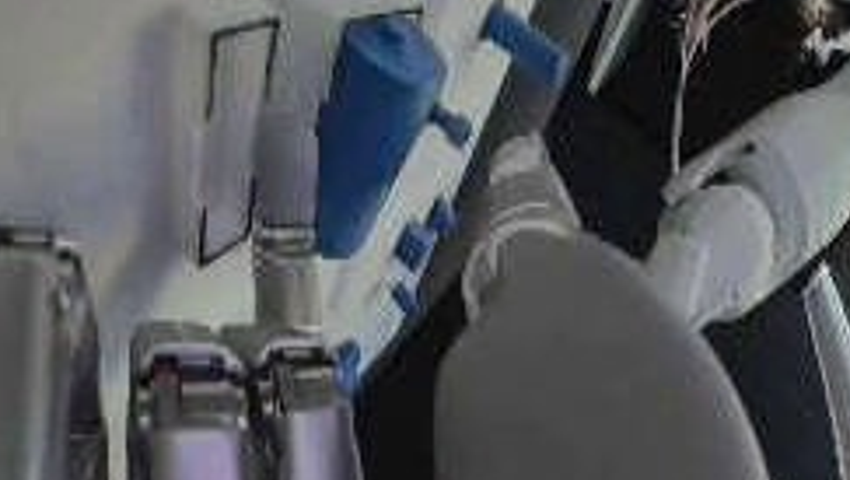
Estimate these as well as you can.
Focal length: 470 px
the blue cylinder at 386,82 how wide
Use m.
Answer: My estimate is 0.025 m.
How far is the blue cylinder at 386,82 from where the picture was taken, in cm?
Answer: 11.2 cm from the camera.
